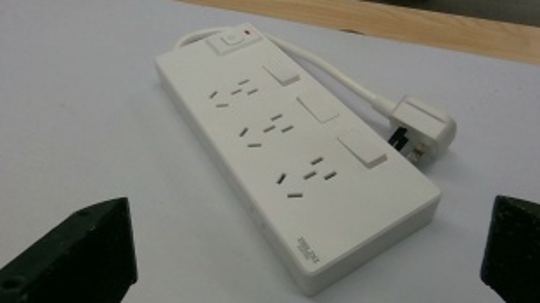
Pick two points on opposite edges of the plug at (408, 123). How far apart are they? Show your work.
Real span ≈ 5.5 cm
Opposite edges: (373, 100), (445, 148)
Span in the image = sqrt((445 - 373)^2 + (148 - 100)^2) = 87 px
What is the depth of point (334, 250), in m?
0.178
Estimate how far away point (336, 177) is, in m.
0.204
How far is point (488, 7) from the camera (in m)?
1.524
